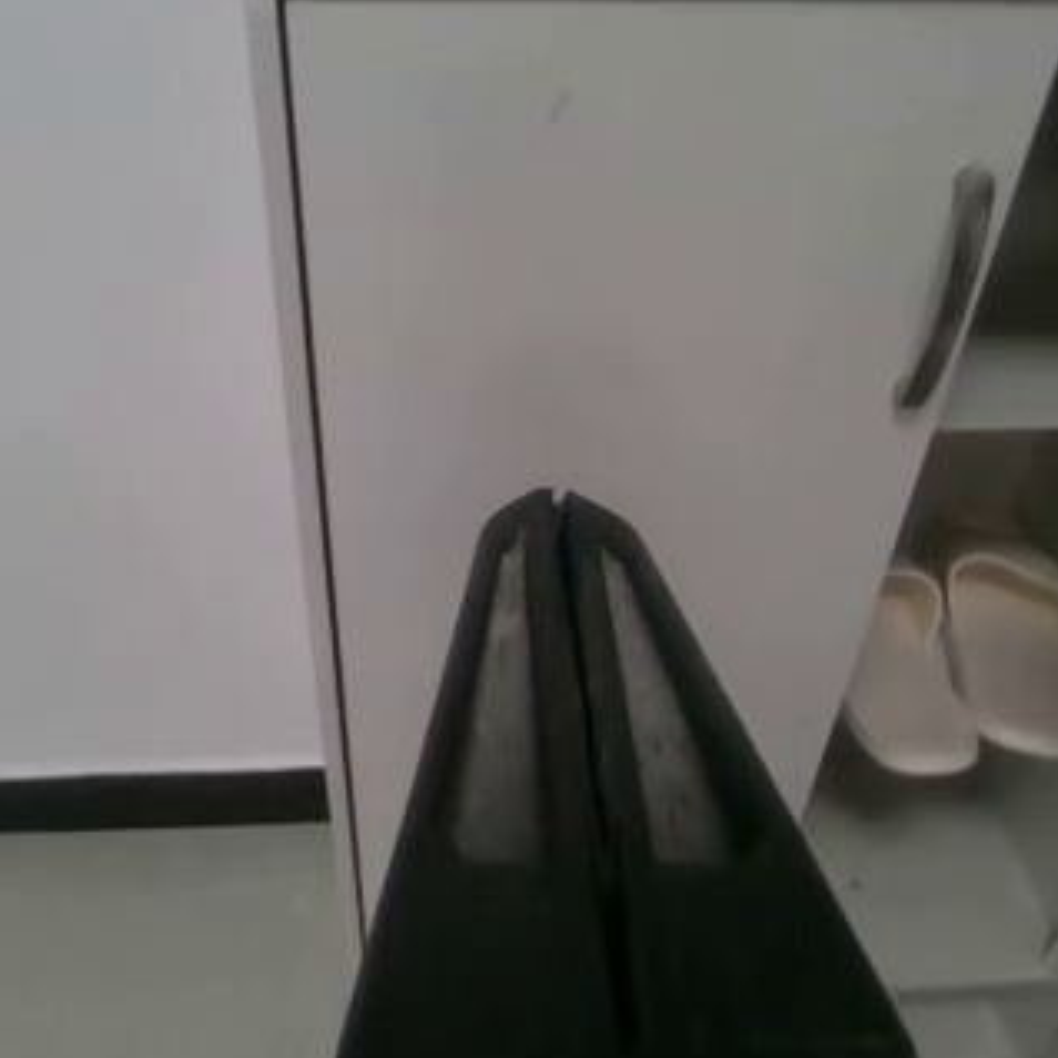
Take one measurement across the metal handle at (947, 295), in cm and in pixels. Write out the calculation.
Physical size: about 8.6 cm
Opposite edges: (915, 410), (984, 167)
Apparent size = sqrt((984 - 915)^2 + (410 - 167)^2) = 253 px
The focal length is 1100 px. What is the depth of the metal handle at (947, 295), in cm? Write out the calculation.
Depth = focal length * physical size / apparent size = 1100 * 8.6 / 253 = 37.4 cm
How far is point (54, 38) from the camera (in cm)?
54.7
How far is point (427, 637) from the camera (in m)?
0.453
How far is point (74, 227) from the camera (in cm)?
60.4
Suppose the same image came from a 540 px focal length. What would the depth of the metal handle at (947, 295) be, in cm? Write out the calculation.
Depth = focal length * physical size / apparent size = 540 * 8.6 / 253 = 18.4 cm
